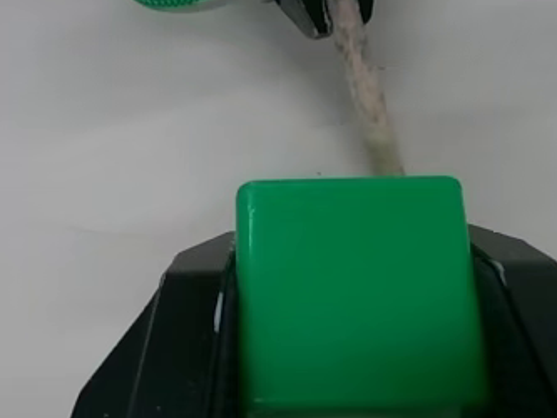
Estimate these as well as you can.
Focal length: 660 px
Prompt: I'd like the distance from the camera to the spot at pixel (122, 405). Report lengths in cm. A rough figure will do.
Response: 6

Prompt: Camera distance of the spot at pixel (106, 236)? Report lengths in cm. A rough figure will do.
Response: 11

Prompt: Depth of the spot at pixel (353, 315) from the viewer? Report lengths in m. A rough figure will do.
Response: 0.07

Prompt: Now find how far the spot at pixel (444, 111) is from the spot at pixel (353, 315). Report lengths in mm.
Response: 49

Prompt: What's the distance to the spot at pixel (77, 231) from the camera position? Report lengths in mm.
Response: 107

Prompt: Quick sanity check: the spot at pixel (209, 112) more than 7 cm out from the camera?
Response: Yes.

